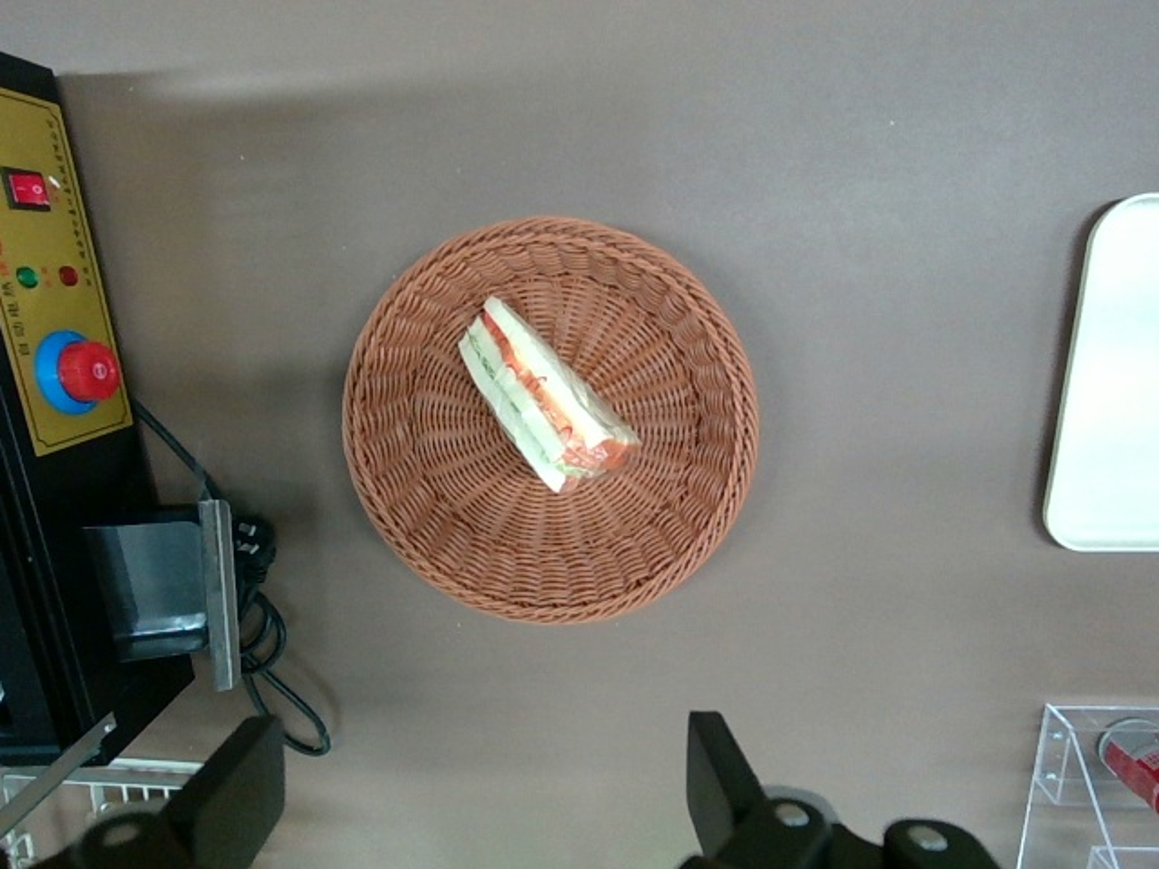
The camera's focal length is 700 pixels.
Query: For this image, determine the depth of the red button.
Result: 18.8 in
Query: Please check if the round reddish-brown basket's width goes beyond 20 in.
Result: no
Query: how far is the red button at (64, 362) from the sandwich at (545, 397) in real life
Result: 13.2 in
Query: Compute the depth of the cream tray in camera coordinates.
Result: 19.9 in
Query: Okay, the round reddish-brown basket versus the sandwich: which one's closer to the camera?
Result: the sandwich
